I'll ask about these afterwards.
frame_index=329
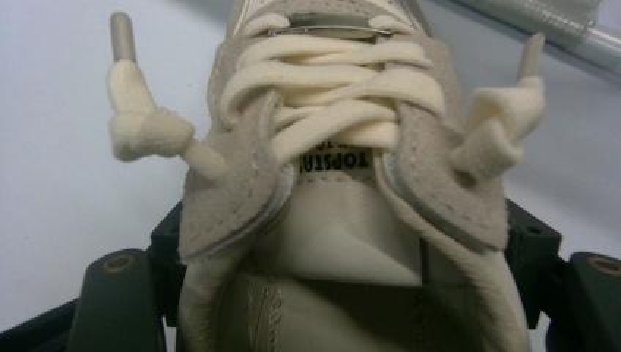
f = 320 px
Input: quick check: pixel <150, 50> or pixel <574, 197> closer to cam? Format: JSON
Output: {"estimate": "pixel <574, 197>"}
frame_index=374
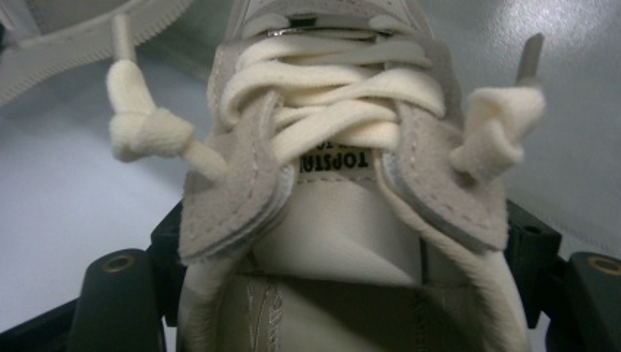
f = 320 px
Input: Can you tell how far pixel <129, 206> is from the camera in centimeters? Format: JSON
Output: {"estimate_cm": 17.0}
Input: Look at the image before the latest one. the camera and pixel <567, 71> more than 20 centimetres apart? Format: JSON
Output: {"estimate": false}
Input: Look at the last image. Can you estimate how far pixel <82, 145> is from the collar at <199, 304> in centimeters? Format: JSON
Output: {"estimate_cm": 17.3}
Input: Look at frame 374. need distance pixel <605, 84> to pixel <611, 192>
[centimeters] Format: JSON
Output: {"estimate_cm": 6.7}
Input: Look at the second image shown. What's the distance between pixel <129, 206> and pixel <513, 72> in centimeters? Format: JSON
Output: {"estimate_cm": 23.2}
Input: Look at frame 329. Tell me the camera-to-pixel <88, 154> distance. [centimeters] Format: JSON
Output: {"estimate_cm": 12.7}
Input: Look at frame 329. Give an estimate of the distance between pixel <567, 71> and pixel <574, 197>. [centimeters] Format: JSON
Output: {"estimate_cm": 5.2}
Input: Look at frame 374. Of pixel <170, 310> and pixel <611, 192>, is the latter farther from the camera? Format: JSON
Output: {"estimate": true}
